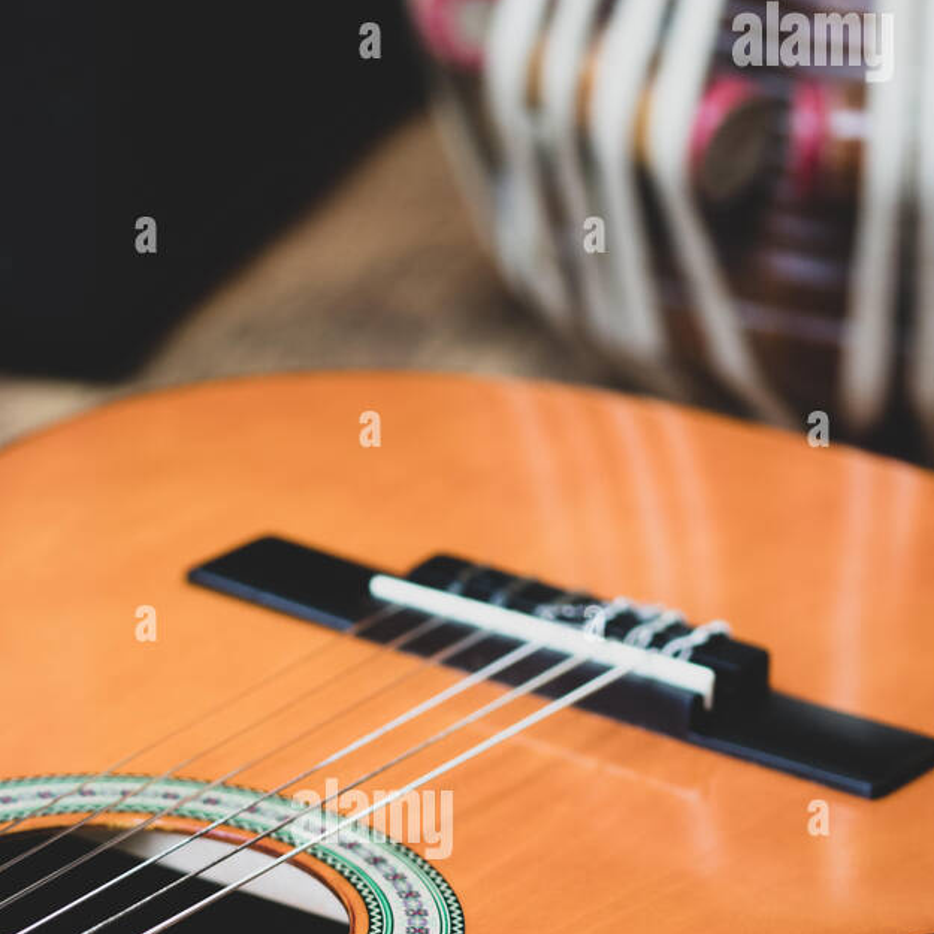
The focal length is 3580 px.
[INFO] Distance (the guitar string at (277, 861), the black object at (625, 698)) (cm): 10.9
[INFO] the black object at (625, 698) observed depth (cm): 76.3
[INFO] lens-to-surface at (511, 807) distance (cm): 72.4
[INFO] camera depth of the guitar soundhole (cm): 67.9
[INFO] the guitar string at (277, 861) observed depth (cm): 68.9
